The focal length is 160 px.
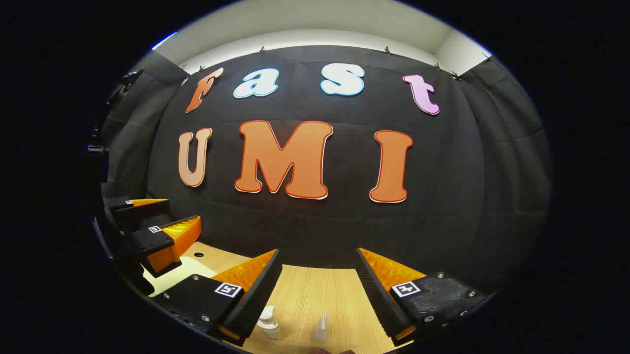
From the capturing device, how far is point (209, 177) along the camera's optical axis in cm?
55.9

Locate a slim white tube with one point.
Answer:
(321, 328)

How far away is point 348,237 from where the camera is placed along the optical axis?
1.813ft

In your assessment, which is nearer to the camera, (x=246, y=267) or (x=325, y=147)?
(x=246, y=267)

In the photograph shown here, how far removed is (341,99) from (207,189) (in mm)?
683

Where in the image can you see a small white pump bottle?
[269, 322]

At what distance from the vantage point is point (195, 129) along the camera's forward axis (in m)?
0.541

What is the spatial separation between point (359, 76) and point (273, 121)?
40.6cm

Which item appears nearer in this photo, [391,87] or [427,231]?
[391,87]

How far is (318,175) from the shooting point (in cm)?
52.4

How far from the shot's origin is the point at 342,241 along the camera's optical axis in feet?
1.829

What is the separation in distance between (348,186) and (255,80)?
0.647 meters

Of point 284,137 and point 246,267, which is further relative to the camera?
point 284,137

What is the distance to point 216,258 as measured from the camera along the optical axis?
541 millimetres

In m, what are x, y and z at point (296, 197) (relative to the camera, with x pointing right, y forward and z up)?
(-0.071, 0.539, -0.059)

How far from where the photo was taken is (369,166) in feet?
1.688

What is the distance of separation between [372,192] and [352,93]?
0.425 metres

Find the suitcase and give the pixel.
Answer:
(182, 273)

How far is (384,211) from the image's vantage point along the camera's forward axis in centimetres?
53.0

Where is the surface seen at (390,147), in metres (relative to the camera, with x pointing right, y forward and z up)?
(0.258, 0.502, 0.138)
